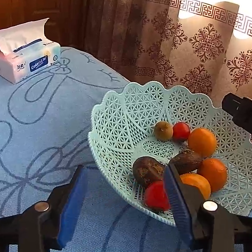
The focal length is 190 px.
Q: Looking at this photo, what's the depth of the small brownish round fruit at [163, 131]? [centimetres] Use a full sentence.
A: The range from the camera to the small brownish round fruit at [163, 131] is 25.4 centimetres.
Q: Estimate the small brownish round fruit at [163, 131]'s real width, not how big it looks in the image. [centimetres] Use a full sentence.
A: The real width of the small brownish round fruit at [163, 131] is roughly 2.6 centimetres.
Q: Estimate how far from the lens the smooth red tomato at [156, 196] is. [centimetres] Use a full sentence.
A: From the viewpoint of this photo, the smooth red tomato at [156, 196] is 15.8 centimetres away.
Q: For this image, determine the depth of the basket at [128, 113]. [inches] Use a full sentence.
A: The distance between the lens and the basket at [128, 113] is 10.2 inches.
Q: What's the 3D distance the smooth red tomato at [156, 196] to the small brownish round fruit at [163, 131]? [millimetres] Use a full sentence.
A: The actual distance between the smooth red tomato at [156, 196] and the small brownish round fruit at [163, 131] is close to 111 millimetres.
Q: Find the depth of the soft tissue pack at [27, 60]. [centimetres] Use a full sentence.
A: The distance between the lens and the soft tissue pack at [27, 60] is 32.5 centimetres.
